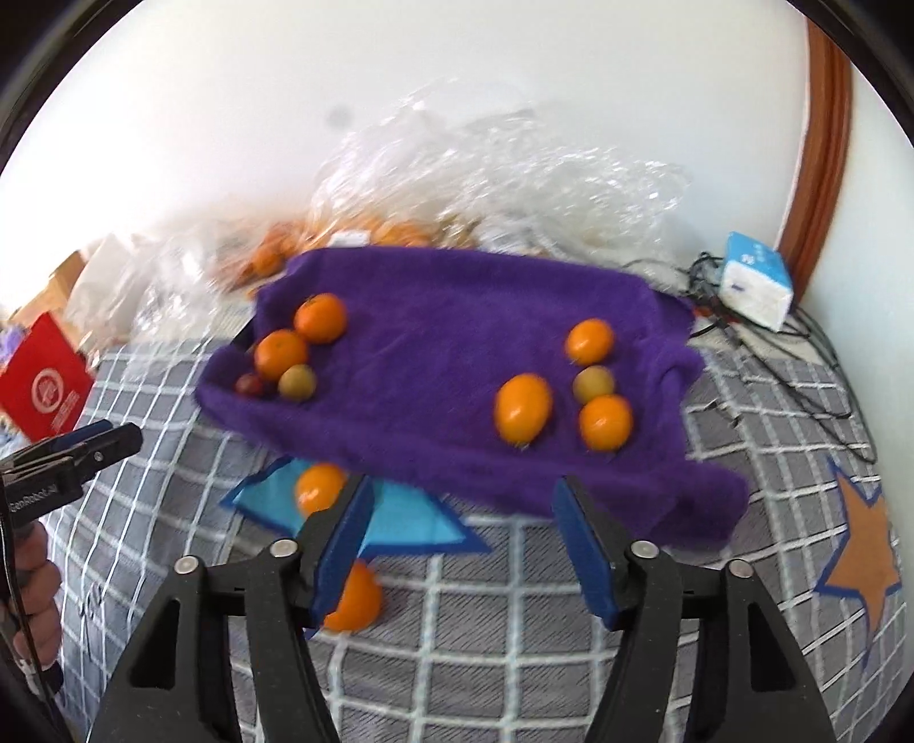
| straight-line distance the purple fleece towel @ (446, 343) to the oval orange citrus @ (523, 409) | 97 millimeters. |
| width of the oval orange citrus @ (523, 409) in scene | 43 millimeters. |
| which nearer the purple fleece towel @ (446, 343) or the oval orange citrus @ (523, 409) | The oval orange citrus. |
